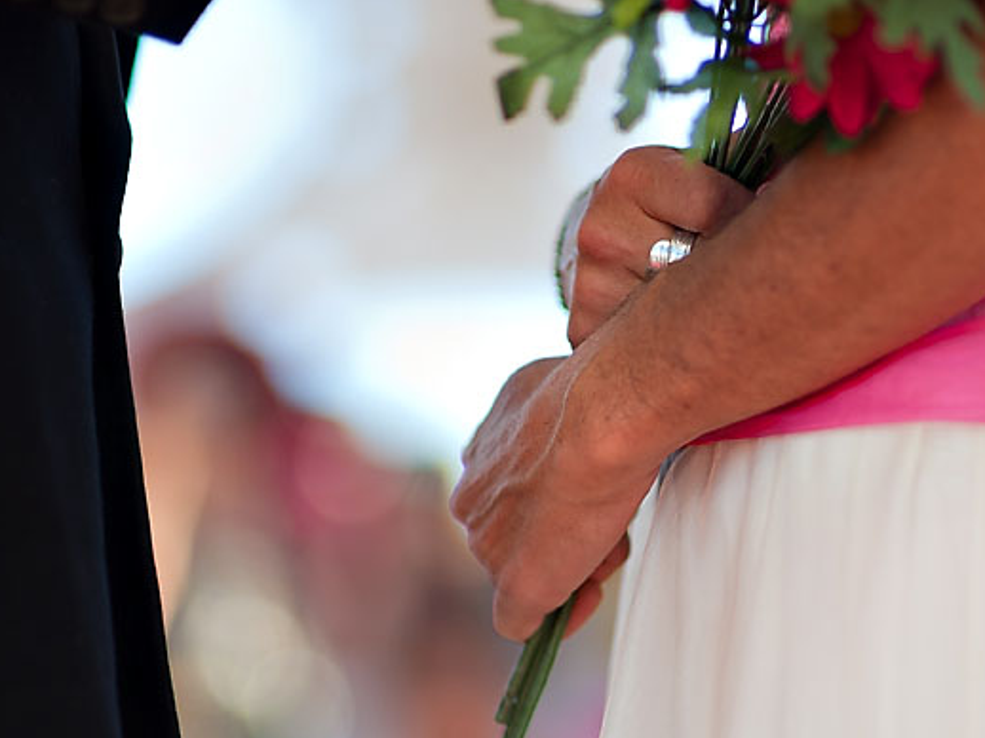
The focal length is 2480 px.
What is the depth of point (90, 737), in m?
0.921
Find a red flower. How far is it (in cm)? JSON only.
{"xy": [858, 78], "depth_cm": 89.2}
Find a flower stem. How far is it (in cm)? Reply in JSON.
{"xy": [521, 708], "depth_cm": 121.0}
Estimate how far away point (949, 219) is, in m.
0.928
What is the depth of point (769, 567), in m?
1.013
